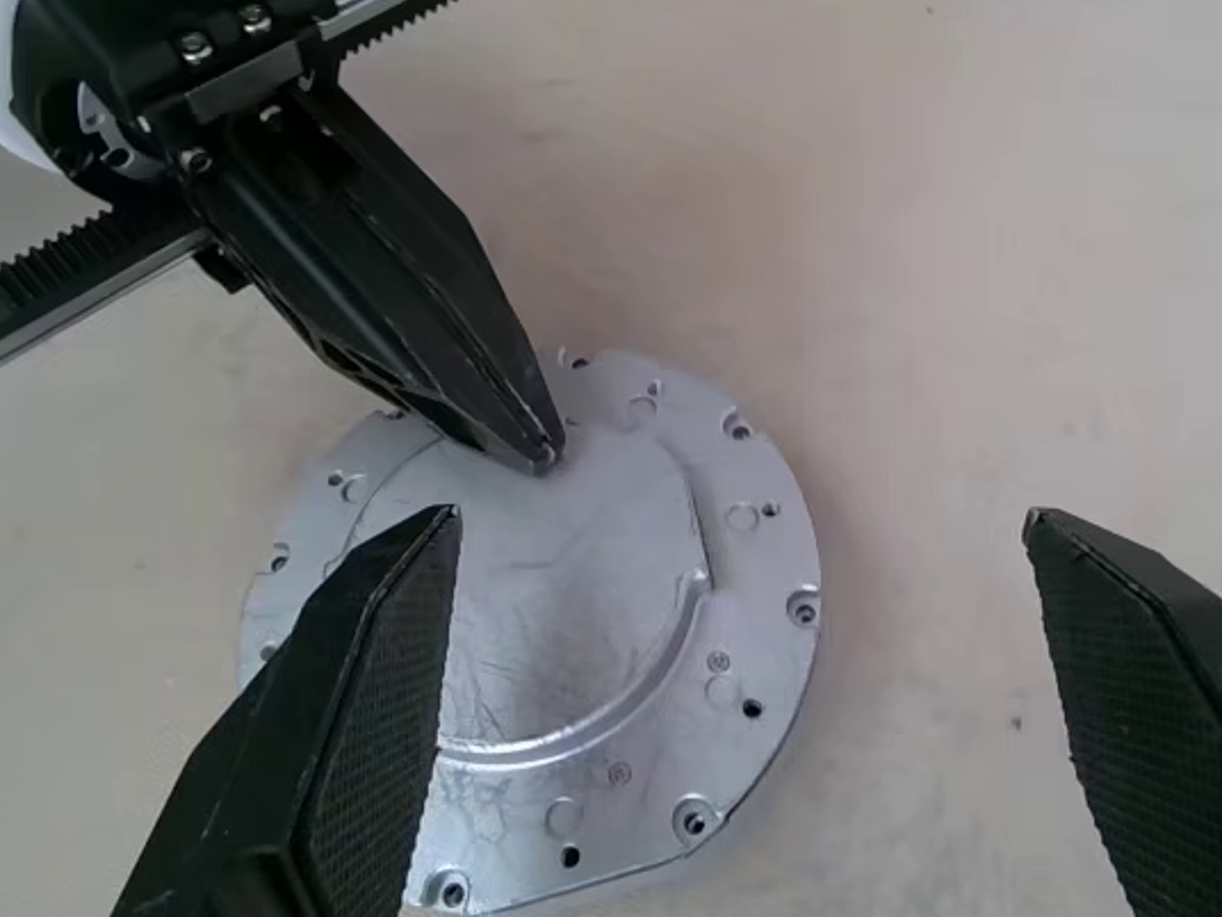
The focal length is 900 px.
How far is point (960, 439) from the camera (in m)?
0.19
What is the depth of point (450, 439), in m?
0.15
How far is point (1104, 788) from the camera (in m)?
0.08
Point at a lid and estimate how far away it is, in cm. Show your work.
Pixel: (587, 621)
Edges: (478, 454), (612, 881)
Size in pixels = sqrt((612 - 478)^2 + (881 - 454)^2) = 448 px
Actual size ≈ 6.7 cm
Distance from the camera = focal length * actual size / size in pixels = 900 * 6.7 / 448 = 13.5 cm
